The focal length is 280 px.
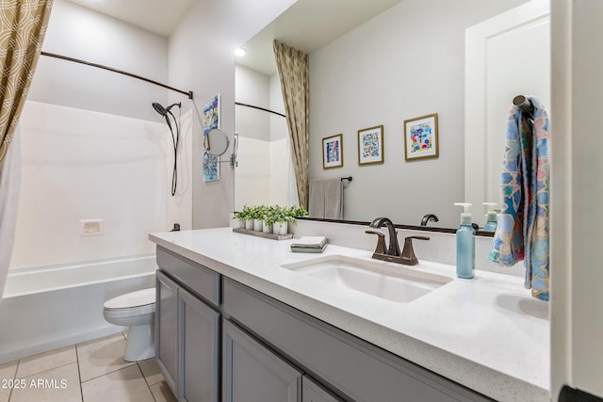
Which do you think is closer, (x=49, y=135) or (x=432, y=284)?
(x=432, y=284)

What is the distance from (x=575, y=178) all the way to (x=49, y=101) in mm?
3461

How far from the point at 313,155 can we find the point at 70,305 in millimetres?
2183

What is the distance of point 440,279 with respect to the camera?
0.83 metres

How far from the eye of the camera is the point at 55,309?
2062 millimetres

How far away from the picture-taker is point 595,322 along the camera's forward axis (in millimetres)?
261

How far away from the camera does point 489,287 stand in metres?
0.73

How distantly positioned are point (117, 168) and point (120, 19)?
59.7 inches

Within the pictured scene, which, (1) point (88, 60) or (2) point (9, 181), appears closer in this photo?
(2) point (9, 181)

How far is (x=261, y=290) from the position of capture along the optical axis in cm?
81

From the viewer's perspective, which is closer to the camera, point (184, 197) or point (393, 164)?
point (393, 164)

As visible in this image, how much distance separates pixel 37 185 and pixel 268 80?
2.30 meters

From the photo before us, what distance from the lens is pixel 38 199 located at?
245 cm

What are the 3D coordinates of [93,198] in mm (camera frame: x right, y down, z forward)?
(-2019, -27, 2725)

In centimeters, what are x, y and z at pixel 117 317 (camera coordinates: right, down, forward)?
(-116, 74, 177)

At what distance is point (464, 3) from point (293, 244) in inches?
42.2

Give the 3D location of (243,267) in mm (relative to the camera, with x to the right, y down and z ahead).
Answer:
(-188, 217, 908)

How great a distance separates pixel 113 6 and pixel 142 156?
4.63 ft

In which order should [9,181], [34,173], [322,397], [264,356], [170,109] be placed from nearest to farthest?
[322,397], [264,356], [9,181], [34,173], [170,109]

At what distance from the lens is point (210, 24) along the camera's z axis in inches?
91.4

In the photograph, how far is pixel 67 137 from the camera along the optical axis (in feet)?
8.50

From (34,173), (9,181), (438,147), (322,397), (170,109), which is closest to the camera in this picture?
(322,397)

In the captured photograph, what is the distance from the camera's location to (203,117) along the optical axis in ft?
8.02
